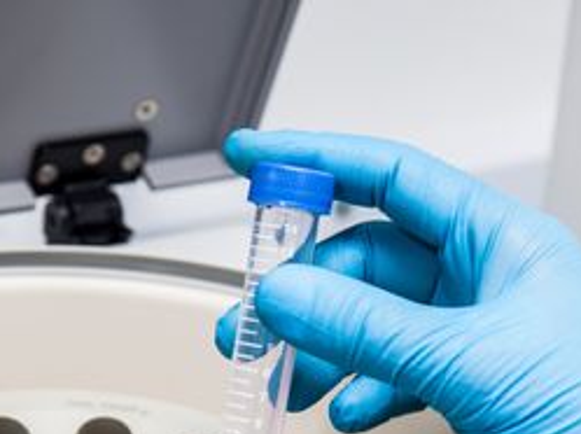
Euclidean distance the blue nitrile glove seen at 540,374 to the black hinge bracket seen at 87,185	247 millimeters
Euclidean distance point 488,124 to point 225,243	239 millimeters
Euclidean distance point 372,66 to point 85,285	267 millimeters
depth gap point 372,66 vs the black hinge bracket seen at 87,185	168 millimeters
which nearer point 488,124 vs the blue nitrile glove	the blue nitrile glove
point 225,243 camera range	843 millimeters
